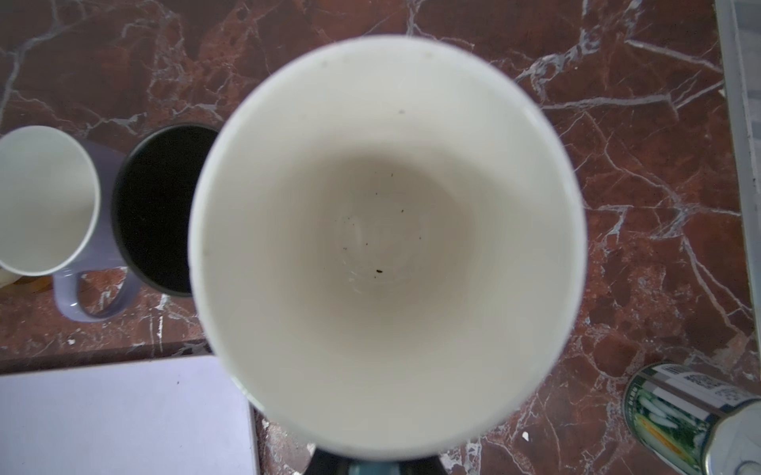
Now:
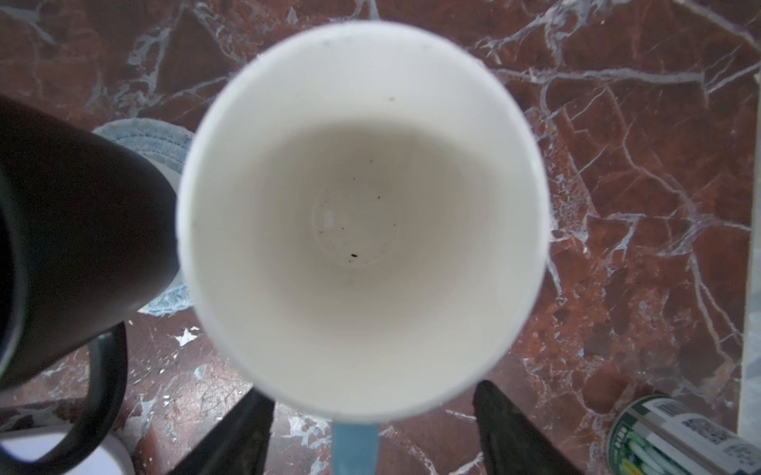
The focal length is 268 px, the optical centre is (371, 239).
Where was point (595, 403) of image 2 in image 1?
[607, 366]
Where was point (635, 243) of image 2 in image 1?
[626, 228]
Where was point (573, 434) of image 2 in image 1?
[588, 393]
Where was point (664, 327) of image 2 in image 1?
[666, 300]
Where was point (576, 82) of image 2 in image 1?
[559, 110]
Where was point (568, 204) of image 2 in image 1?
hidden
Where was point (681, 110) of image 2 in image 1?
[654, 123]
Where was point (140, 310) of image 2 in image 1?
hidden
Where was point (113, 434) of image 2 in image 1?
hidden
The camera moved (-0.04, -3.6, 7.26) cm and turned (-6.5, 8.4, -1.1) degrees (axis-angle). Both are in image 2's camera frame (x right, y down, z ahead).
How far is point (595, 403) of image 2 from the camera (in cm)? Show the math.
Match in image 1: (607, 366)
Lens distortion: small, but non-square pixels can throw off triangulation
Depth by eye ~ 20.1 cm
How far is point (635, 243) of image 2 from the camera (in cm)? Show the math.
Match in image 1: (626, 228)
Lens distortion: small
With the camera's turn undone = (626, 228) rotated by (6.5, -8.4, 1.1) degrees = (562, 204)
Disparity in x = 562 - 635 = -73 px
Pixels from centre = 562 - 371 = 191 px
Depth = (focal length * move right - pixels from centre * move ahead) / disparity = (268 * (-0.04) - 191 * 7.26) / (-73) = (-10.72 - 1386.66) / (-73) = -1397.38 / (-73) = 19.1 cm
